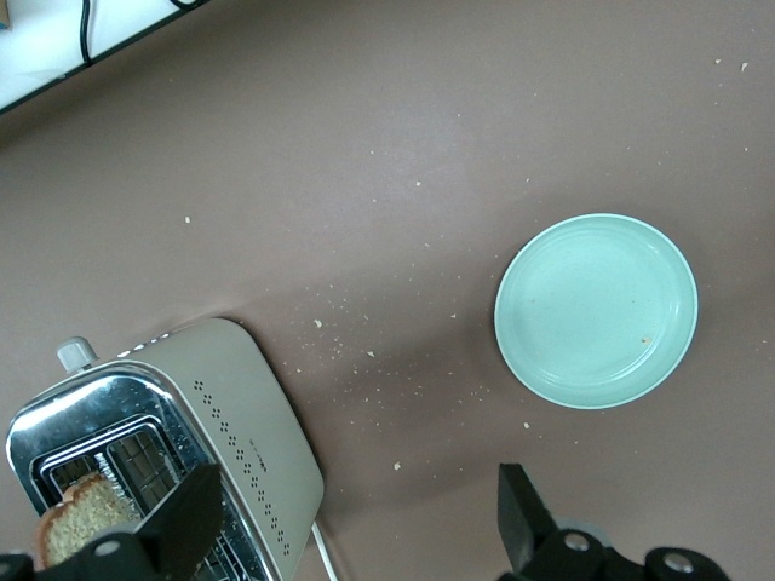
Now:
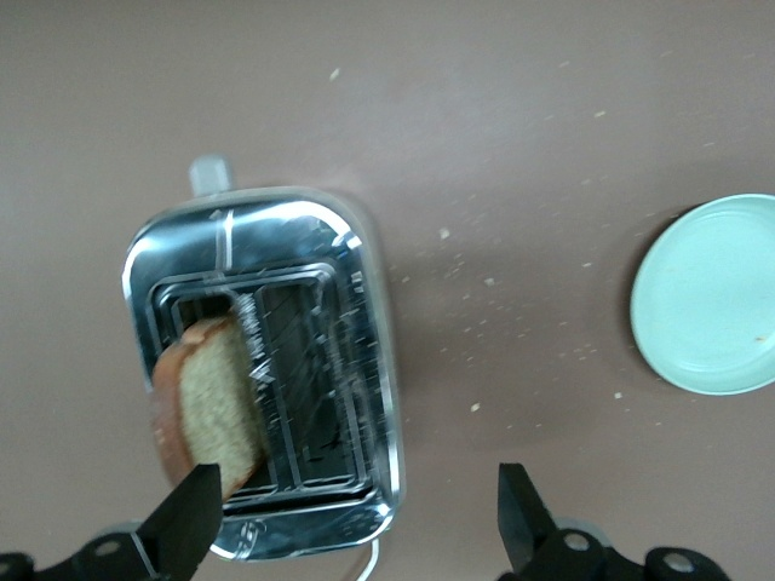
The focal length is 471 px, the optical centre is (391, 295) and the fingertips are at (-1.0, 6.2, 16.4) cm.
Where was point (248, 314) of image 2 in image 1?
[105, 467]
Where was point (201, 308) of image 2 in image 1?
[77, 467]
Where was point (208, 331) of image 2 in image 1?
[77, 490]
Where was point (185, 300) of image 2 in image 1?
[58, 467]
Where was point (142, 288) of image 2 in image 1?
[23, 468]
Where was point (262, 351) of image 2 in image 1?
[124, 495]
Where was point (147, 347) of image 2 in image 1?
[39, 510]
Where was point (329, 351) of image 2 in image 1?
[175, 481]
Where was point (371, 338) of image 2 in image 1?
[202, 464]
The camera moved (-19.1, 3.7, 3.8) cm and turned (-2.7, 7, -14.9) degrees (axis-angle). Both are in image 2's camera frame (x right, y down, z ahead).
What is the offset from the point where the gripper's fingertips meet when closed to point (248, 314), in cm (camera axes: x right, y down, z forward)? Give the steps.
In image 1: (105, 467)
Lens distortion: small
Without the rotation = (105, 467) rotated by (2.7, -7, 14.9) degrees = (-12, 364)
Parallax in x = -12 - 248 = -260 px
Pixels from centre = -12 - 391 = -403 px
Depth = (focal length * move right - pixels from centre * move ahead) / parallax = (471 * (-19.1) - (-403) * 3.8) / (-260) = (-8996.1 - (-1531.4)) / (-260) = -7464.7 / (-260) = 28.7 cm
Right of the camera = (x - centre x) * depth / focal length = (248 - 391) * 28.7 / 471 = -8.7 cm
Down from the camera = (y - centre y) * depth / focal length = (314 - 295) * 28.7 / 471 = 1.2 cm
From the fingertips = (right, down, depth) - fingertips = (-8.7, 1.2, 28.7) - (-1.0, 6.2, 16.4) = (-7.7, -5.0, 12.3) cm
Would closing now pinch that exact spot? no
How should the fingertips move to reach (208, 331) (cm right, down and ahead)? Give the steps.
In image 1: (77, 490)
Lens distortion: small
Without the rotation = (77, 490) rotated by (2.7, -7, 14.9) degrees = (-50, 381)
Parallax in x = -50 - 208 = -258 px
Pixels from centre = -50 - 391 = -441 px
Depth = (focal length * move right - pixels from centre * move ahead) / parallax = (471 * (-19.1) - (-441) * 3.8) / (-258) = (-8996.1 - (-1675.8)) / (-258) = -7320.3 / (-258) = 28.4 cm
Right of the camera = (x - centre x) * depth / focal length = (208 - 391) * 28.4 / 471 = -11.0 cm
Down from the camera = (y - centre y) * depth / focal length = (331 - 295) * 28.4 / 471 = 2.2 cm
From the fingertips = (right, down, depth) - fingertips = (-11.0, 2.2, 28.4) - (-1.0, 6.2, 16.4) = (-10.0, -4.0, 12.0) cm
Would closing now pinch that exact spot? no
